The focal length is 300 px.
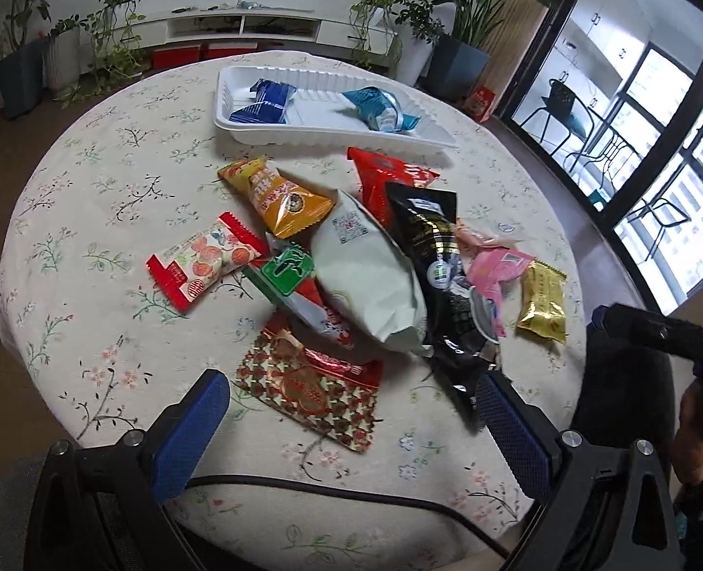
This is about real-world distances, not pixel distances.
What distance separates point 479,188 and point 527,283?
13.0 cm

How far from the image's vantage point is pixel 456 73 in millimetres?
1778

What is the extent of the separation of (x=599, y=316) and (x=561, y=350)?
8.3 centimetres

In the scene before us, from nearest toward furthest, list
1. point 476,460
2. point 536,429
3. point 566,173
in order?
point 536,429, point 476,460, point 566,173

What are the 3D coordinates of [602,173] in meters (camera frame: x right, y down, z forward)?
(2.380, -1.072, 2.023)

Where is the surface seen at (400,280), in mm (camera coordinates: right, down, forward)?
(25, -2, 153)

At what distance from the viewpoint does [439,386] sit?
0.522 feet

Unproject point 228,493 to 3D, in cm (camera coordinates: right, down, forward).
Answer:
(-5.4, 9.2, 10.4)

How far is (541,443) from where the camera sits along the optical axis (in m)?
0.062

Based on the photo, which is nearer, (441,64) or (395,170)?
(395,170)

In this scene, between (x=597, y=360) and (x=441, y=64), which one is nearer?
(x=597, y=360)

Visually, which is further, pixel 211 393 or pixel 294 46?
pixel 294 46

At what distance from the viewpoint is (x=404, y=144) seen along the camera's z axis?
0.296 metres

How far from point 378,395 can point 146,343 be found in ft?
0.413

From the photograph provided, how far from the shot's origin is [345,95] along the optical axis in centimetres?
33.2

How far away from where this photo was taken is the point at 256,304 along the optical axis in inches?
6.40

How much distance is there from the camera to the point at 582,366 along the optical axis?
209 millimetres

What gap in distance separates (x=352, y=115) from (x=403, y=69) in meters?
1.992

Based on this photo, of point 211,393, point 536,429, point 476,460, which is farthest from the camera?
point 476,460

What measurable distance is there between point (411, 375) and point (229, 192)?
180mm

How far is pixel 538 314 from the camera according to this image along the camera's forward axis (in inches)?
8.18

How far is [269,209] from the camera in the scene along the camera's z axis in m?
0.169

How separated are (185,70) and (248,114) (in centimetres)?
26.4
